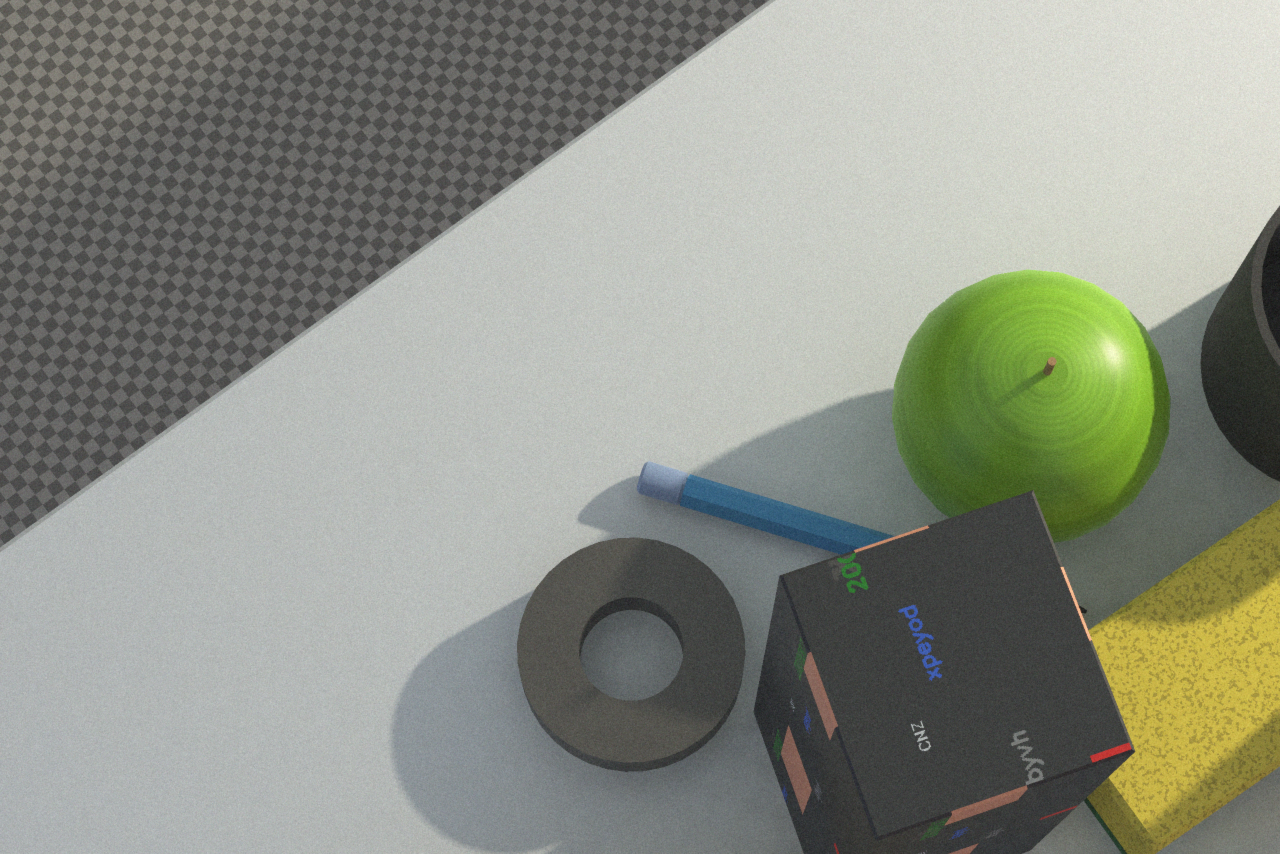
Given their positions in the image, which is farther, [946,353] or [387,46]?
[387,46]

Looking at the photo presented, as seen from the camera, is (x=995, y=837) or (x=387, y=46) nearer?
(x=995, y=837)

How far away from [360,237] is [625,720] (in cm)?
100.6

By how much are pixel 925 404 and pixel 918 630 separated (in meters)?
0.166

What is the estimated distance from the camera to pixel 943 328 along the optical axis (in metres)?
0.825

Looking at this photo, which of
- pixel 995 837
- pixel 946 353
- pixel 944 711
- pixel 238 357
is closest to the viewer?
pixel 944 711

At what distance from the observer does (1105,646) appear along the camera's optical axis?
2.698ft

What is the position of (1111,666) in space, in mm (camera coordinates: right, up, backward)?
(139, -71, -821)

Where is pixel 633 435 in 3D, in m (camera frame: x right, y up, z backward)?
(-0.002, -0.003, -0.883)

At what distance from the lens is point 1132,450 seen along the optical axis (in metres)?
0.815

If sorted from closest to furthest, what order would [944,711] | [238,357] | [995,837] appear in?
[944,711] → [995,837] → [238,357]

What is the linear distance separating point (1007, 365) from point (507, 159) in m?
1.042

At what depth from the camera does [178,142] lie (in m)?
1.825

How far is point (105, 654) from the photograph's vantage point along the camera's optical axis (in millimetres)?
865

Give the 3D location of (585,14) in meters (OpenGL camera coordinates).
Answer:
(-0.036, 0.274, -1.847)

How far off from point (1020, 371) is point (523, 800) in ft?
0.660

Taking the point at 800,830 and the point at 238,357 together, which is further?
the point at 238,357

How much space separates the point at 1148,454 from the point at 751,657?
13.9 cm

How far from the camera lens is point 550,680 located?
0.843 meters

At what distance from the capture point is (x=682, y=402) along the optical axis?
34.87 inches

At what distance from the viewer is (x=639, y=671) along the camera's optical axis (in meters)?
0.863

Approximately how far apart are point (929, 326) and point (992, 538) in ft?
0.564

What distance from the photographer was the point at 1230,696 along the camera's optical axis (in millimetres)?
818
